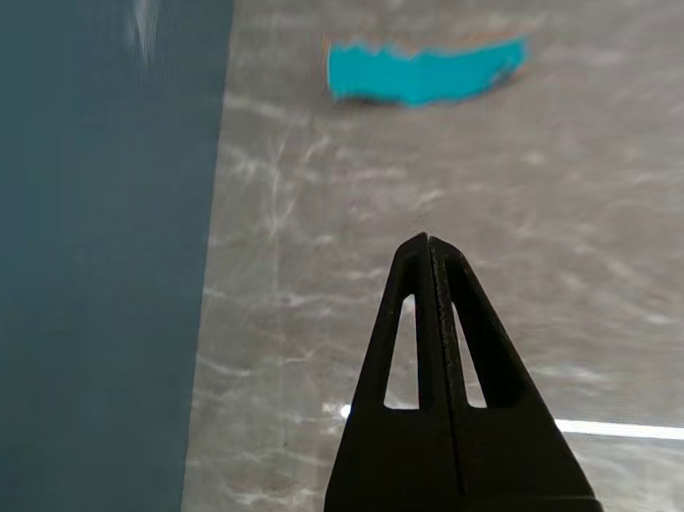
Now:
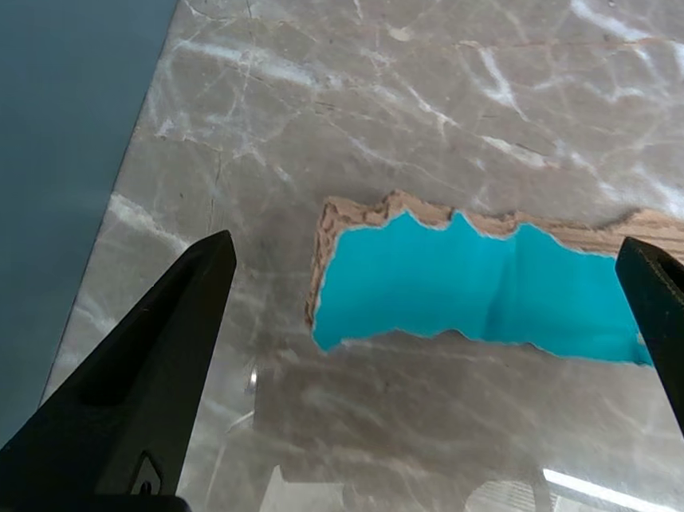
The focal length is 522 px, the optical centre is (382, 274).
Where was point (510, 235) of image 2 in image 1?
[415, 52]
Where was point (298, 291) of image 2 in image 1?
[322, 108]
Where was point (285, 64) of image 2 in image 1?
[291, 15]
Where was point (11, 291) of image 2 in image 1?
[199, 112]
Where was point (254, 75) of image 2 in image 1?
[277, 24]
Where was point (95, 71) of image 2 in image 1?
[211, 26]
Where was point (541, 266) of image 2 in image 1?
[436, 65]
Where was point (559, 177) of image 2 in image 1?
[436, 26]
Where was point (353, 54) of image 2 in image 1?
[322, 2]
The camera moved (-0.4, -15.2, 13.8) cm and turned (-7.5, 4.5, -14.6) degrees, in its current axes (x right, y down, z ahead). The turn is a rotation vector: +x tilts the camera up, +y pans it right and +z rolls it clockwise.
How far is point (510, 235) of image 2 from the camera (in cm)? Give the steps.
Match in image 1: (415, 52)
Lens distortion: small
Without the rotation = (415, 52) rotated by (7.5, -4.5, 14.6) degrees = (442, -20)
Shift in y = -20 − 235 = -255 px
Pixels from centre = -20 − 274 = -294 px
Depth = (focal length × move down − pixels from centre × move ahead) / shift = (522 × (-15.2) − (-294) × 13.8) / (-255) = (-7934.4 − (-4057.2)) / (-255) = -3877.2 / (-255) = 15.2 cm
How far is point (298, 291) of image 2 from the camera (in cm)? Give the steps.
Match in image 1: (322, 108)
Lens distortion: small
Without the rotation = (322, 108) rotated by (7.5, -4.5, 14.6) degrees = (332, 12)
Shift in y = 12 − 291 = -279 px
Pixels from centre = 12 − 274 = -262 px
Depth = (focal length × move down − pixels from centre × move ahead) / shift = (522 × (-15.2) − (-262) × 13.8) / (-279) = (-7934.4 − (-3615.6)) / (-279) = -4318.8 / (-279) = 15.5 cm
